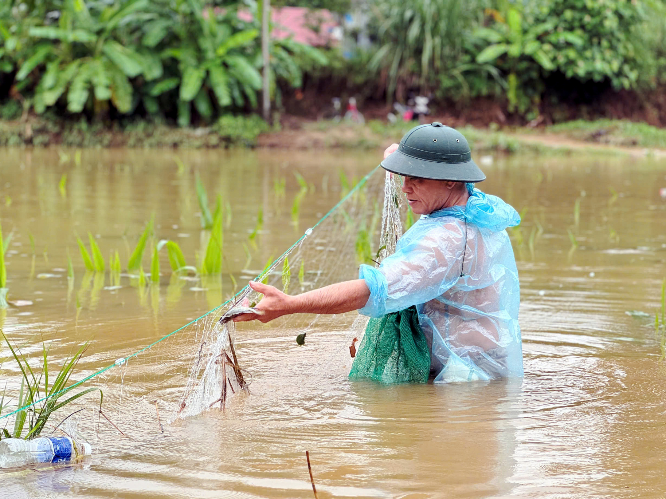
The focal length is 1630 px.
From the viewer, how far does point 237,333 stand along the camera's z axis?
799 cm

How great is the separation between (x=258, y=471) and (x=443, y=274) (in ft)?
4.19

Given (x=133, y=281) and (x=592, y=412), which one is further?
(x=133, y=281)

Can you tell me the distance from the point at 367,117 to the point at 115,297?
103ft

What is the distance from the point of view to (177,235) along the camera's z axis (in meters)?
13.1

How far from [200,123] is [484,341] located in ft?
101

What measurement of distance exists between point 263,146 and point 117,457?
2935 cm

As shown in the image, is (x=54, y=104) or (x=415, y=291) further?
(x=54, y=104)

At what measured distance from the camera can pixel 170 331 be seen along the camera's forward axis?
26.3 feet

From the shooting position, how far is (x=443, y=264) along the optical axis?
5.72m

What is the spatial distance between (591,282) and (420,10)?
87.9 feet

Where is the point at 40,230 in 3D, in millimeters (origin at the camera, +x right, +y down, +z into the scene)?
(-2328, -151, 13035)

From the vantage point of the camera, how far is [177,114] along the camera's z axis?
3710cm

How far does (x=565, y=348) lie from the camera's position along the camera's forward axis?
306 inches

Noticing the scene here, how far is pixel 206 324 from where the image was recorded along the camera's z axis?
6.02 m

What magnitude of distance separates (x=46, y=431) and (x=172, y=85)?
29.8 meters

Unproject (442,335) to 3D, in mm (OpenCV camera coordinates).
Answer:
(417, 327, 6226)

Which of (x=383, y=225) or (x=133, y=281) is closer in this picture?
(x=383, y=225)

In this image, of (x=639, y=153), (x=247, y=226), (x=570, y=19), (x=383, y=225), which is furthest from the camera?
(x=570, y=19)

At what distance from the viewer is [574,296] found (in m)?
9.72

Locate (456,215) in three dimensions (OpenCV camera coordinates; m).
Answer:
(0.45, -0.12, 5.93)

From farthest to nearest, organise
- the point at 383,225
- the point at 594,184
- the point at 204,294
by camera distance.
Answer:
the point at 594,184, the point at 204,294, the point at 383,225

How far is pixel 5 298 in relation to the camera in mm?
8503
